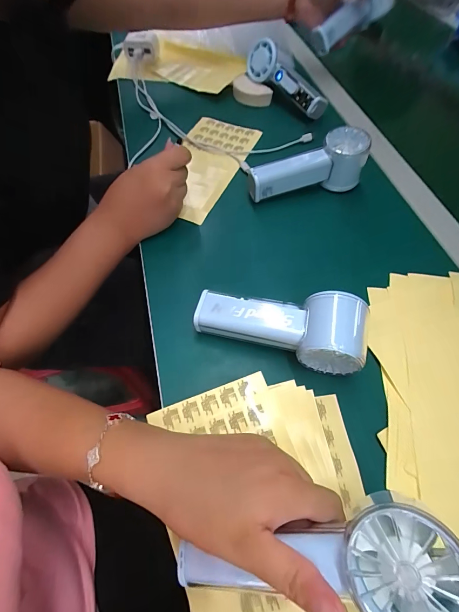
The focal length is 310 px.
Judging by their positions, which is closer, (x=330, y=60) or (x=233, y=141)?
(x=233, y=141)

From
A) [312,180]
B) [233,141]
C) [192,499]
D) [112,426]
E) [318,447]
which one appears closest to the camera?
[192,499]

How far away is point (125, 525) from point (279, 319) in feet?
1.165

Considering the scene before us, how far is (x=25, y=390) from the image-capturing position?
25.8cm

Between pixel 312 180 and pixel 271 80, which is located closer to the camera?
pixel 312 180

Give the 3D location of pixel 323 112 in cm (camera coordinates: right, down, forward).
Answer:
(15.2, -31.2, 49.9)

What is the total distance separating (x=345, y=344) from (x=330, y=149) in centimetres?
26.1

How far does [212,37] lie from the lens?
556 mm

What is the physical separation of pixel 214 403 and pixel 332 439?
0.103 meters

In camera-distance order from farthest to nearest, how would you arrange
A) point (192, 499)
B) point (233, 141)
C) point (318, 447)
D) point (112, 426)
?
point (233, 141)
point (318, 447)
point (112, 426)
point (192, 499)

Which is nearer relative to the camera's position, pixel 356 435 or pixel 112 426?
pixel 112 426

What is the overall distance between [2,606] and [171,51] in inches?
29.99

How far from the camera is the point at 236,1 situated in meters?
0.501

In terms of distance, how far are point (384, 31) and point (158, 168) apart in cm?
105.8

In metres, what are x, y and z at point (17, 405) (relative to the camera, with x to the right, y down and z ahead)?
(-0.165, 0.077, 0.241)

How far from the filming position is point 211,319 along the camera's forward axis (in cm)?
28.6

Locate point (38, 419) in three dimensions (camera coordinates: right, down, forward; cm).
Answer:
(-14.0, 8.3, 22.7)

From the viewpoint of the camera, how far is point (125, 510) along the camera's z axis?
41.3 centimetres

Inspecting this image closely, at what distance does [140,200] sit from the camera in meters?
0.324

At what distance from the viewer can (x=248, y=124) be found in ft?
1.657

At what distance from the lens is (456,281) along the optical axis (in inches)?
13.44

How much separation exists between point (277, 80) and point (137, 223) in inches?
14.44

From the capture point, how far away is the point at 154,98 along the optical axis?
1.815 feet
